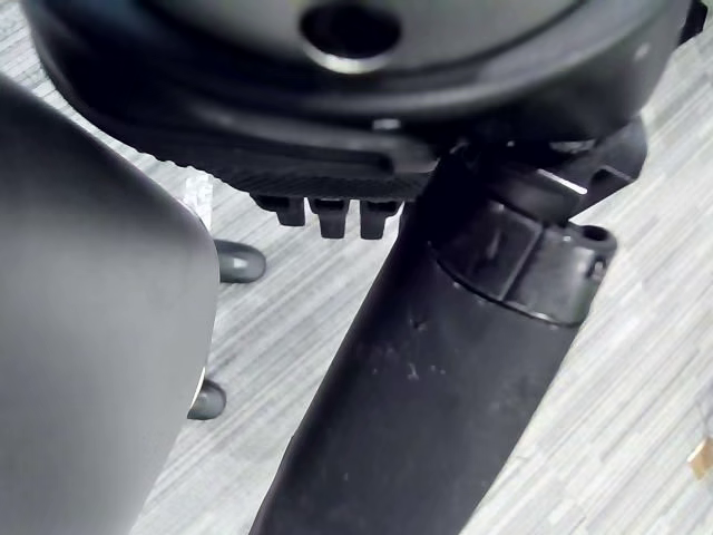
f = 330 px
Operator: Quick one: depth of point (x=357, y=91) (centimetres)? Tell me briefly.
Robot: It's about 4.7 cm away.
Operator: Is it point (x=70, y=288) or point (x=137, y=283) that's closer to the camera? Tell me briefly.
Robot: The nearer one is point (x=70, y=288).
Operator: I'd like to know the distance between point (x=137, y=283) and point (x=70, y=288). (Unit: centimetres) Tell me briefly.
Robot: It comes to 2.6 cm.
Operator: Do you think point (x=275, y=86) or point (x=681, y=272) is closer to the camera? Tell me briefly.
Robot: It's point (x=275, y=86).
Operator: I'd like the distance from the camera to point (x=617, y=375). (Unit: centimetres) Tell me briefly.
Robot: 84.1 cm, roughly.
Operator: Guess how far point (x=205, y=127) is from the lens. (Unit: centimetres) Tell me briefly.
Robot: Roughly 5.2 cm.
